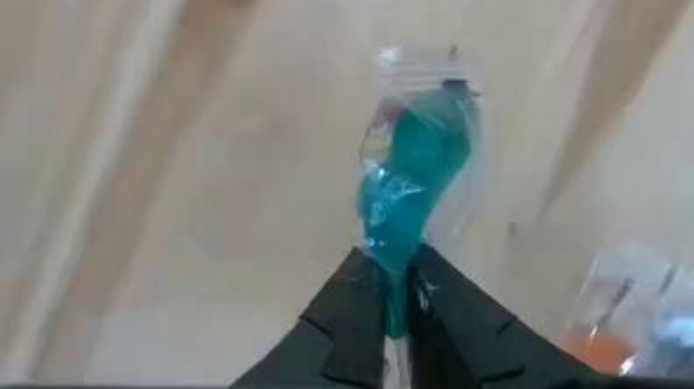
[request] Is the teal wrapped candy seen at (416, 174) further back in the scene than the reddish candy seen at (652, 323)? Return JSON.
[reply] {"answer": false}
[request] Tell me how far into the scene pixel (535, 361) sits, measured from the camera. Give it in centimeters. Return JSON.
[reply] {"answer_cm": 7}
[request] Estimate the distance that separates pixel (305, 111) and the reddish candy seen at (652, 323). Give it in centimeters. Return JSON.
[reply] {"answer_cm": 11}
